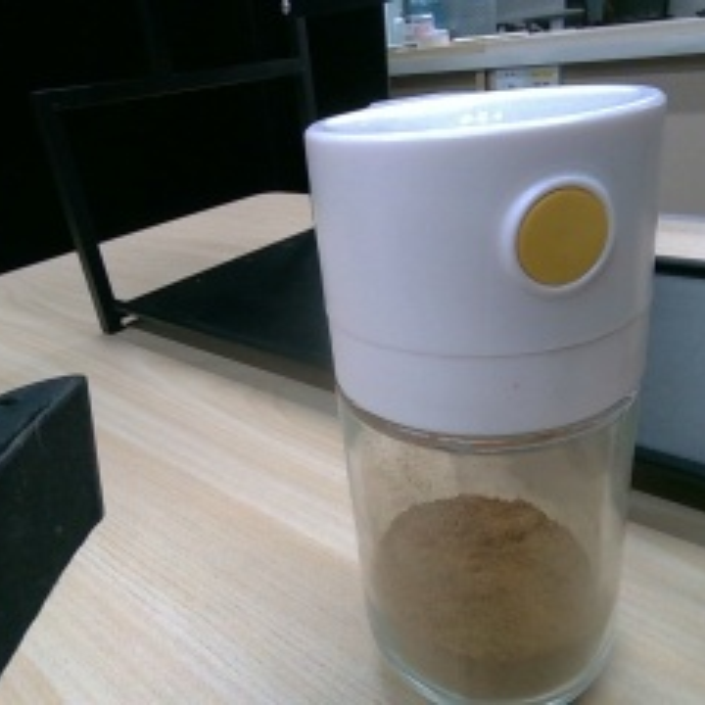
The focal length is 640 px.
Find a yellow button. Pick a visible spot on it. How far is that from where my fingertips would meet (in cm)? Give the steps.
Where the fingertips would meet: at (393, 389), depth ≈ 11.2 cm
Yellow button: at (562, 236), depth ≈ 9.3 cm
Ahead = object depth − fingertip depth = 9.3 − 11.2 = -1.9 cm
Right of the fingertips ≈ 2.3 cm
Down from the fingertips ≈ -2.3 cm
Distance = √(ahead² + right² + down²) = √((-1.9)² + 2.3² + (-2.3)²) = 3.8 cm
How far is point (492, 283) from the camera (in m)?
0.096
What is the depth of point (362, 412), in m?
0.121
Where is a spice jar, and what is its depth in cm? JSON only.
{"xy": [483, 189], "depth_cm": 9.0}
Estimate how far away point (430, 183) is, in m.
0.092
